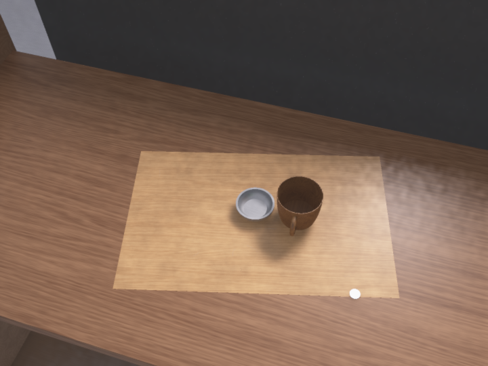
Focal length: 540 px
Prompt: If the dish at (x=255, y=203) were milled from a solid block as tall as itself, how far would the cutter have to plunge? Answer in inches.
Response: about 0.8 inches

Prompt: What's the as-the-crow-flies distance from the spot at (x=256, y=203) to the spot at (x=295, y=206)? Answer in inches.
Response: about 3.4 inches

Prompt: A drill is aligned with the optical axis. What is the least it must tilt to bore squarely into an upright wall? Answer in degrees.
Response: about 53 degrees

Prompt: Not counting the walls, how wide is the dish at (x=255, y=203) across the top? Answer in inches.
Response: about 3.0 inches

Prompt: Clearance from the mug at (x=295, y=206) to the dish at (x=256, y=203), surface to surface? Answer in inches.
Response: about 0.3 inches

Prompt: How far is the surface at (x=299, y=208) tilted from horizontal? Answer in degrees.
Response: about 0 degrees

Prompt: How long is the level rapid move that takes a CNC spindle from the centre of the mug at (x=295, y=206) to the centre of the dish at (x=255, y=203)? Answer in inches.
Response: about 3.8 inches

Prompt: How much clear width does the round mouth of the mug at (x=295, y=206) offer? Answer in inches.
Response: about 3.8 inches

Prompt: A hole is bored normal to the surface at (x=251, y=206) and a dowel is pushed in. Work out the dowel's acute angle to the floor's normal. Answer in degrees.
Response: about 0 degrees

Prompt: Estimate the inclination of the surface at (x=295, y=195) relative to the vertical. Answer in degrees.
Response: about 12 degrees

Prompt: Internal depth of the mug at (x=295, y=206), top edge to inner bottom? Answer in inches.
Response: about 3.0 inches

